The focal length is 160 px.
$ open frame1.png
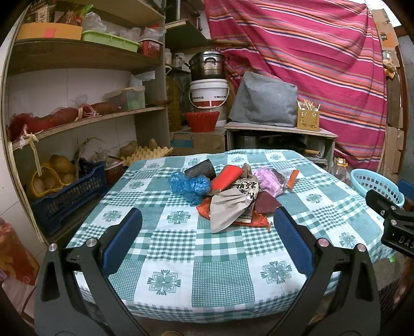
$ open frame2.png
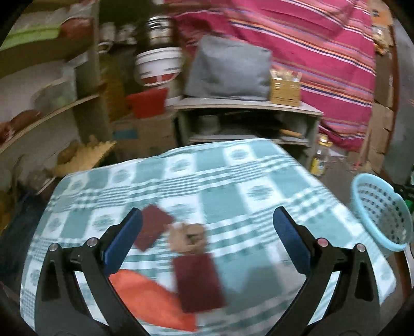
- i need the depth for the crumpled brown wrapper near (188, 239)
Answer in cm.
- 18.9 cm.
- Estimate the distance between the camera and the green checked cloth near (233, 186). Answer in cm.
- 32.4 cm.
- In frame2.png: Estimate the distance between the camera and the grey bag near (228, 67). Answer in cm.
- 68.6 cm.
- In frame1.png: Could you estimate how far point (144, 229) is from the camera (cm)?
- 27.0 cm.
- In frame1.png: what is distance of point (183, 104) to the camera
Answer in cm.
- 122.1 cm.
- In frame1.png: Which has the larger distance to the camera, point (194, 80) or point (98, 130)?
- Point (194, 80).
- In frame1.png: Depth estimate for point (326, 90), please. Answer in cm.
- 94.0 cm.
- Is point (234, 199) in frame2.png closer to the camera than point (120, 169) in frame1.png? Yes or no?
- Yes.
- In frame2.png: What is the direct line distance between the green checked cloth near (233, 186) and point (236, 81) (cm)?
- 61.7 cm.
